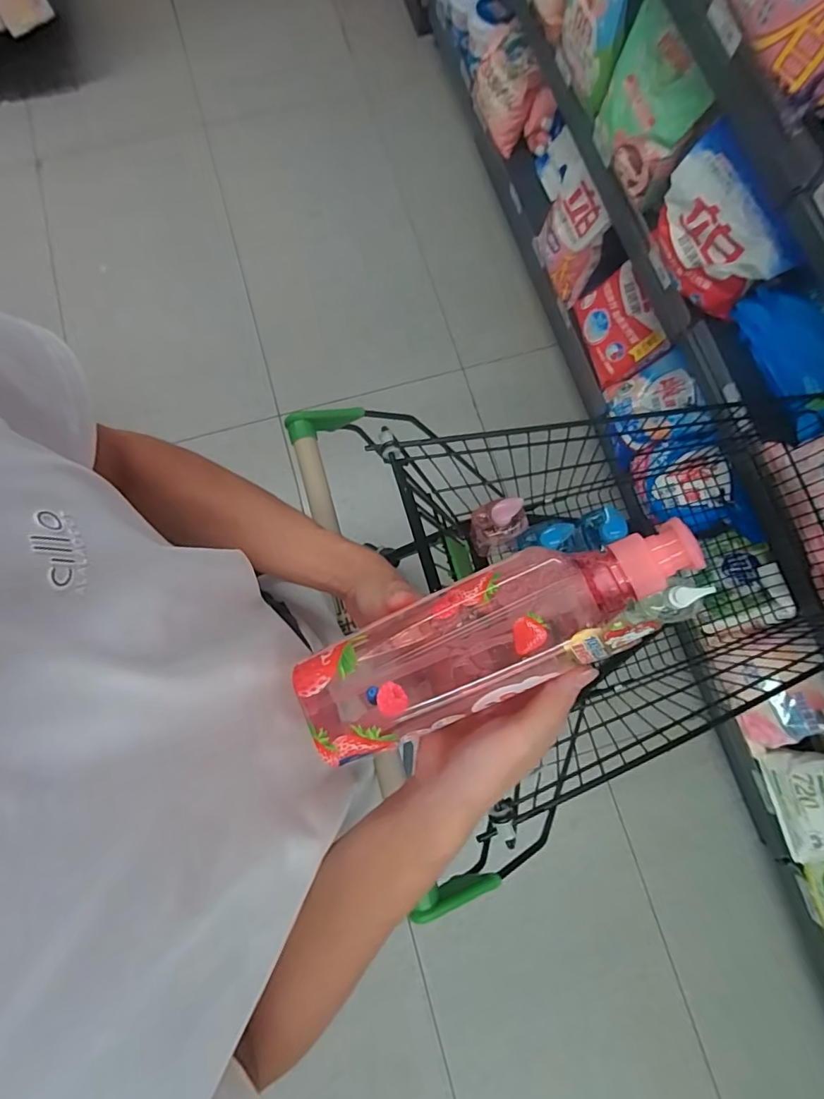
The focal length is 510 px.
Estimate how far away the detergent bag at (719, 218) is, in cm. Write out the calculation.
Endpoints: (712, 123), (795, 268)
Physical size ≈ 34.2 cm
Apparent size = √((795 − 712)² + (268 − 123)²) = 167 px
Distance = focal length × physical size ÷ apparent size = 510 × 34.2 ÷ 167 = 104.4 cm
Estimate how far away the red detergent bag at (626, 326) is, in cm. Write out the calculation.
Endpoints: (597, 287), (637, 372)
Physical size ≈ 26.6 cm
Apparent size = √((637 − 597)² + (372 − 287)²) = 94 px
Distance = focal length × physical size ÷ apparent size = 510 × 26.6 ÷ 94 = 144.3 cm
